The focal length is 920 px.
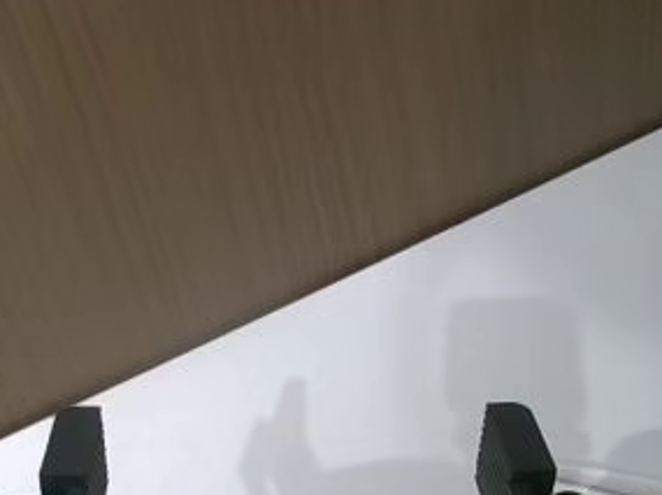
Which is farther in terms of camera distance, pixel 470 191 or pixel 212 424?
pixel 470 191

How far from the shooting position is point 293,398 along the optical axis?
1.245ft

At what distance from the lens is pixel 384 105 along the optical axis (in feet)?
1.417

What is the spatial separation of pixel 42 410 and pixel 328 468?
141 mm

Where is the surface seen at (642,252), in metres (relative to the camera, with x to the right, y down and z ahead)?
(0.140, 0.002, 0.424)

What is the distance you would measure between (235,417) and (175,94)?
0.136 metres

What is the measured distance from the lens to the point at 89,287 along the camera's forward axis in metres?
0.389

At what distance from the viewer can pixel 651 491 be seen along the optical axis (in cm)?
30.6

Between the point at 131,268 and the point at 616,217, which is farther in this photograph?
the point at 616,217

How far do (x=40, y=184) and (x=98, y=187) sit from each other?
2.4 cm

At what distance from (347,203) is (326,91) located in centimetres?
5.8

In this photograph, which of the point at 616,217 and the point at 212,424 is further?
the point at 616,217

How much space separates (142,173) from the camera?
15.04 inches

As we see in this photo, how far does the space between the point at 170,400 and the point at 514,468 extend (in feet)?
0.822

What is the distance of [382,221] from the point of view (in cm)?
45.8

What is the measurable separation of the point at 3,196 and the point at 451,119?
0.218 m

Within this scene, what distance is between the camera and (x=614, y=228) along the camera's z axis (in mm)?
445

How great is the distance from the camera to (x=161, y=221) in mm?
395

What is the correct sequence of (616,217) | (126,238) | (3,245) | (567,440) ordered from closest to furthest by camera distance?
(567,440), (3,245), (126,238), (616,217)

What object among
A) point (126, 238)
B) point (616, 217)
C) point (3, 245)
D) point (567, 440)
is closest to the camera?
point (567, 440)

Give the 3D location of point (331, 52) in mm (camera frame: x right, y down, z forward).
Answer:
(-1, -86, 406)

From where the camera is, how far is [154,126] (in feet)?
1.234

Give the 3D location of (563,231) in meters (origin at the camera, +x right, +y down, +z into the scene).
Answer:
(0.111, -0.008, 0.451)
